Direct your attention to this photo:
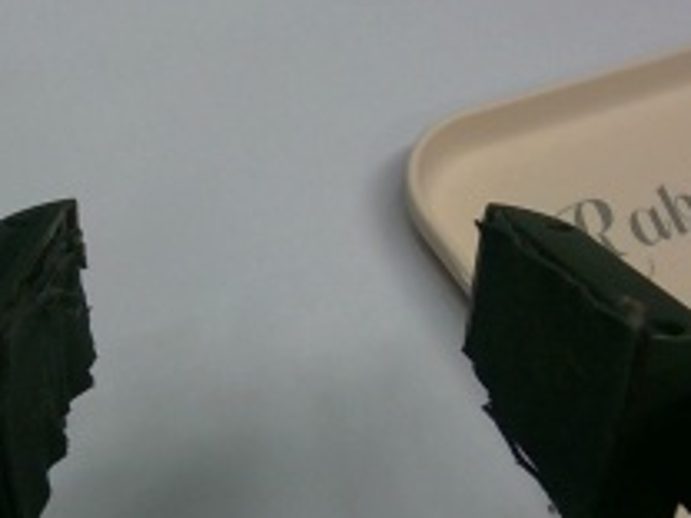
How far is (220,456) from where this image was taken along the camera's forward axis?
0.16 meters

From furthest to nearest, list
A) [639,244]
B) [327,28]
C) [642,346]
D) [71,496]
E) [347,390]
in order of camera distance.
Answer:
[327,28]
[639,244]
[347,390]
[71,496]
[642,346]

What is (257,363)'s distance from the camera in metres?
0.18

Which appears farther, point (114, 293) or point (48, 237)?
point (114, 293)

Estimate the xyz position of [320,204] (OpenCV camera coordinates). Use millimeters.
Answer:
(-8, -16, 216)

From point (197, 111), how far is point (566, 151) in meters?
0.12

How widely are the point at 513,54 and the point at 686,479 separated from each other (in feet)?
0.70

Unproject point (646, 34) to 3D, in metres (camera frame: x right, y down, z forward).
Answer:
(0.110, -0.084, 0.289)

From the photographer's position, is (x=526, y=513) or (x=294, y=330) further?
(x=294, y=330)

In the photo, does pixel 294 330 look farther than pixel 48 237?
Yes

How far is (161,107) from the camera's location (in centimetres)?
23.5

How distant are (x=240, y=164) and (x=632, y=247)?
113 mm

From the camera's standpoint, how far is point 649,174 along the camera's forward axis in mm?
234

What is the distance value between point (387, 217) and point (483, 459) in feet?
0.24

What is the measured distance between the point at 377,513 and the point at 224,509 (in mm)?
33

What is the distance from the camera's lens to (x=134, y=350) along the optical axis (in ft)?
0.58

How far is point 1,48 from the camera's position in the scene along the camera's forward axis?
0.810 ft

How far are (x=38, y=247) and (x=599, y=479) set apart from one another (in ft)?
0.22

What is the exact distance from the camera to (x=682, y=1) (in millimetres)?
306

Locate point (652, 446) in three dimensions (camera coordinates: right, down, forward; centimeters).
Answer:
(3.1, 1.9, 8.1)

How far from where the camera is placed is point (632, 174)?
0.764 feet

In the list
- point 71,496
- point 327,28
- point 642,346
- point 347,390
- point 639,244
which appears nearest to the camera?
point 642,346

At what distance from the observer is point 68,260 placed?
0.09m
